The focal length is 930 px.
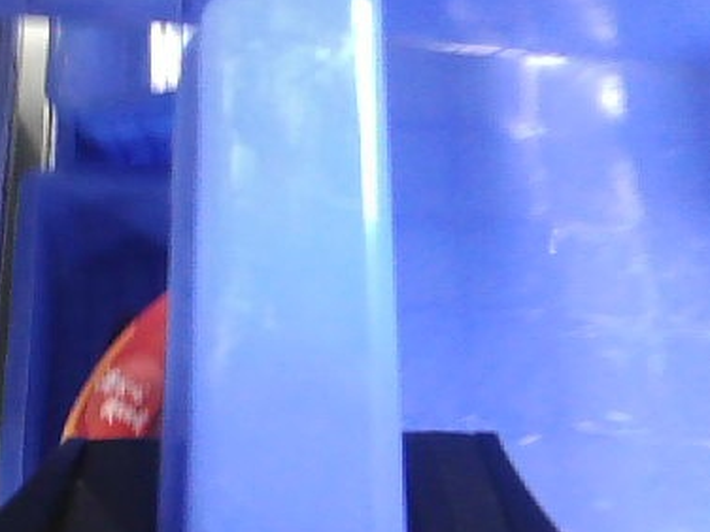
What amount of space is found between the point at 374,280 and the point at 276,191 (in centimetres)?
1.3

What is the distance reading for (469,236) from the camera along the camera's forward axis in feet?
0.975

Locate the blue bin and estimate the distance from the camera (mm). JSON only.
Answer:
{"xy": [286, 285], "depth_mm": 88}

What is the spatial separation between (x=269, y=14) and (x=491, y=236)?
208 millimetres

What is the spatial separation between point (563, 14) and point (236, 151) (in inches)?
9.30

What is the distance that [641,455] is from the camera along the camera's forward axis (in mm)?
289

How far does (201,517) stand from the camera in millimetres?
79

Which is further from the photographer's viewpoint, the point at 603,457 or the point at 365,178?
the point at 603,457

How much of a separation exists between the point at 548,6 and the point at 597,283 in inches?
3.49

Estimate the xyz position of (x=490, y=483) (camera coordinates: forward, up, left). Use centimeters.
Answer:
(9.6, -2.2, -1.3)

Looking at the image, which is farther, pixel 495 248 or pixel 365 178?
pixel 495 248

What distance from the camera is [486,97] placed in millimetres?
312

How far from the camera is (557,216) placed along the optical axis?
306 mm

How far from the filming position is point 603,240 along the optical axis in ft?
1.009

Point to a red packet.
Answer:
[125,387]

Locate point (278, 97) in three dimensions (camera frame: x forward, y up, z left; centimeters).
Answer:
(9.4, 1.7, 0.8)

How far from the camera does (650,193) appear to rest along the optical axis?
316 mm

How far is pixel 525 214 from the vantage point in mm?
304
